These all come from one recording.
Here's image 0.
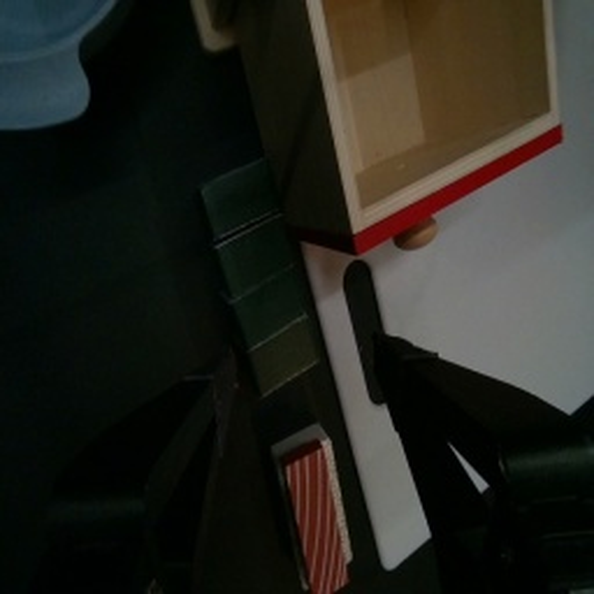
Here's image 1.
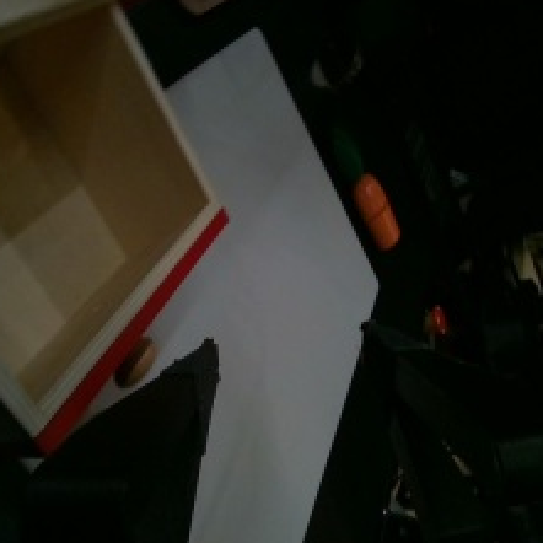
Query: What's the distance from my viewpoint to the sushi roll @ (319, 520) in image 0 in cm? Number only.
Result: 21.0
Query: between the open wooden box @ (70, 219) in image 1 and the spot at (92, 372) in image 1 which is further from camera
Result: open wooden box @ (70, 219) in image 1
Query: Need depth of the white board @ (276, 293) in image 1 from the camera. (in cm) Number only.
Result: 33.6
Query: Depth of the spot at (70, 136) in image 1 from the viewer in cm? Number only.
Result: 21.3
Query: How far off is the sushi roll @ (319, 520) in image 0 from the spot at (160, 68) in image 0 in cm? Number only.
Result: 20.5
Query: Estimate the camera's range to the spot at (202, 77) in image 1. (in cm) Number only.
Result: 32.9
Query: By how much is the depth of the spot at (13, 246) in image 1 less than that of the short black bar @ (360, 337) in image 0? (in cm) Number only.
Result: 4.1
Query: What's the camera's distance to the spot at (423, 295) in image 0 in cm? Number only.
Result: 25.0
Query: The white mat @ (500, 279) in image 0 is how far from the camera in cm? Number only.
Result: 26.9
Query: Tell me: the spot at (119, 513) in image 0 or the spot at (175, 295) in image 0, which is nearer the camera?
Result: spot at (119, 513) in image 0
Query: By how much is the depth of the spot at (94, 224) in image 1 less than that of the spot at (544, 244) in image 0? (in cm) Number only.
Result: 5.1
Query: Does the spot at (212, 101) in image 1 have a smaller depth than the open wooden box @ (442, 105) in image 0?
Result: no
